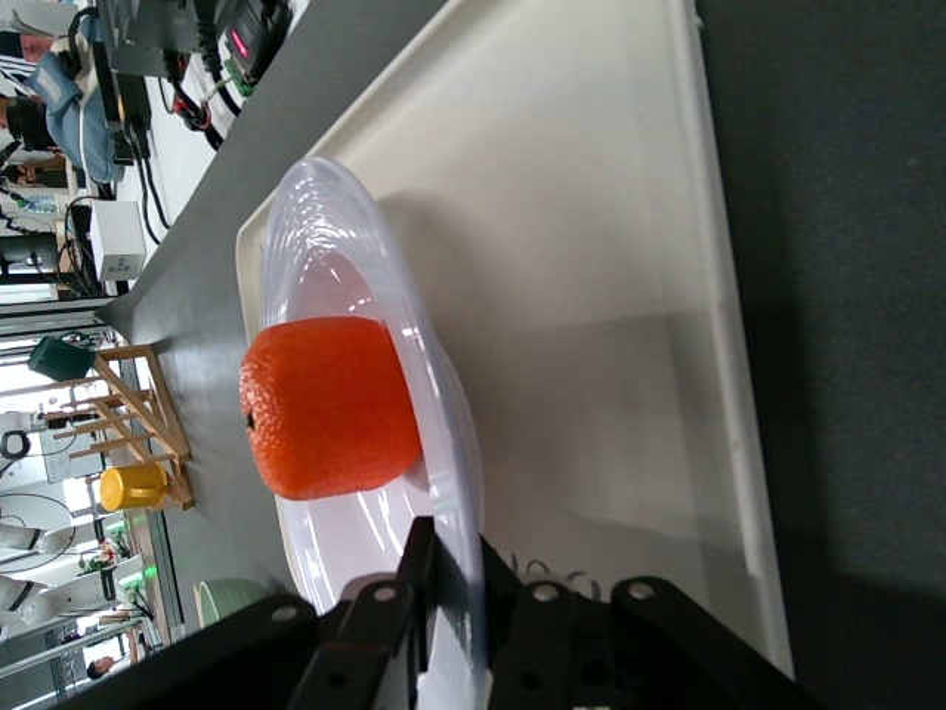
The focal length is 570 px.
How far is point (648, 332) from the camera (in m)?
0.146
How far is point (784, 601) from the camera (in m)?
0.129
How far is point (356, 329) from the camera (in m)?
0.199
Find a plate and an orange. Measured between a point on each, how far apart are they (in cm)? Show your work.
Plate: at (330, 259), depth ≈ 21.7 cm
Orange: at (322, 388), depth ≈ 18.3 cm
Offset in the image plane ≈ 4.7 cm
Depth offset = 21.7 − 18.3 = 3.4 cm
Straight-line distance = √(offset in the image plane² + depth offset²) = √(4.7² + 3.4²) = 5.8 cm
